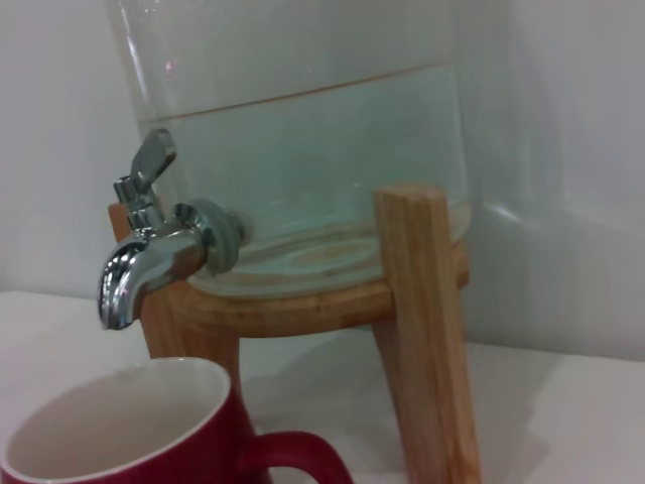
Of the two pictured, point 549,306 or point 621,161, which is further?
point 549,306

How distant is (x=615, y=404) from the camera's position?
1.037 ft

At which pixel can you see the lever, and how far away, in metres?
(149, 162), 0.214 metres

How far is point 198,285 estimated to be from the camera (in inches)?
10.84

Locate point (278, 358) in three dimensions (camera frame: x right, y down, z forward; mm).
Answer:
(-37, 82, 440)

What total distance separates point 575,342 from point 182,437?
0.876 feet

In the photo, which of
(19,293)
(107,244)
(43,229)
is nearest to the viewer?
(107,244)

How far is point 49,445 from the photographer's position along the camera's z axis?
227 millimetres

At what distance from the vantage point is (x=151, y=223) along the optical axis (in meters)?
0.239

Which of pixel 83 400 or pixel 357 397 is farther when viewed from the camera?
pixel 357 397

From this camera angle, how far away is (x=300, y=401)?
0.376 metres

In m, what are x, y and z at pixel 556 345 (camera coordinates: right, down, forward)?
(0.141, 0.062, 0.382)

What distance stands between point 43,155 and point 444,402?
525 mm

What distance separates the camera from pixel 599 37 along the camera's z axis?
309 millimetres

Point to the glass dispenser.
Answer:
[302,130]

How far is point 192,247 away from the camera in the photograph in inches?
9.65

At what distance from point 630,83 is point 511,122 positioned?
0.063 meters

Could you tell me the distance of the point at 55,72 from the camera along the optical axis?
1.828 feet

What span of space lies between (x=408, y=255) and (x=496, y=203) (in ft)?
0.555
